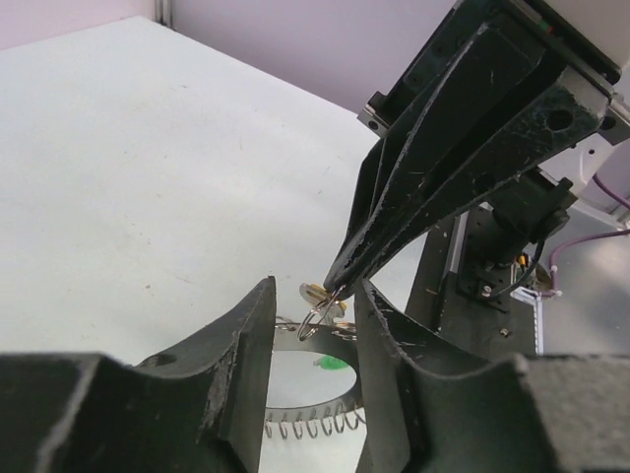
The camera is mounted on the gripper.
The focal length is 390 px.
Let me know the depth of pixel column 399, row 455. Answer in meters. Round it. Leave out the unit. 0.07
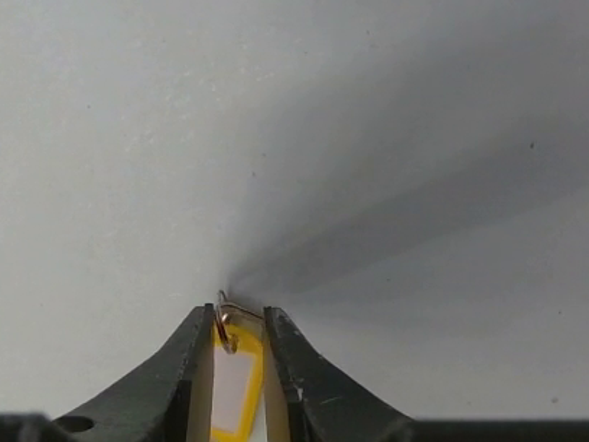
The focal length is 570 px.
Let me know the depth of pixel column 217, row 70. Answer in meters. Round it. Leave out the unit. 0.14
